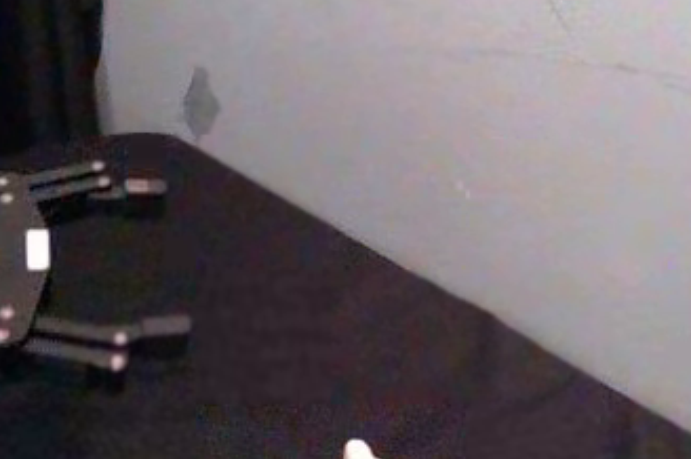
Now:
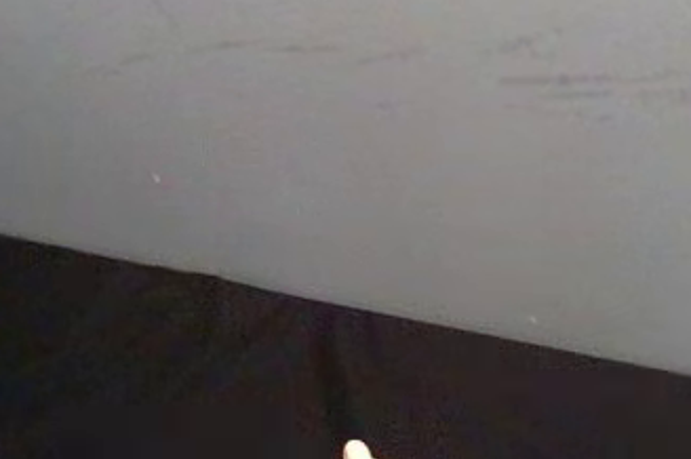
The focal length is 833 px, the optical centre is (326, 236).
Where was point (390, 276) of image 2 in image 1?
out of view
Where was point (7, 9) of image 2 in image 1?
out of view
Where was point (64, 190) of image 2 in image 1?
[350, 165]
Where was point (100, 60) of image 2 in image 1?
[451, 41]
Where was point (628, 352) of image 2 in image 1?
out of view
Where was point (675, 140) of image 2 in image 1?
out of view
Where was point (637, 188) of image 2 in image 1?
out of view
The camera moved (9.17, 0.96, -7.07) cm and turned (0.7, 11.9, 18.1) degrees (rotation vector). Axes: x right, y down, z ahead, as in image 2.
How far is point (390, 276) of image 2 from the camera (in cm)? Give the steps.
Same point in image 1: out of view, so can't triangulate
Depth by eye: about 53.0 cm
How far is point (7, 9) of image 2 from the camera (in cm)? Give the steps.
Same point in image 1: out of view, so can't triangulate
Depth by eye: about 61.6 cm
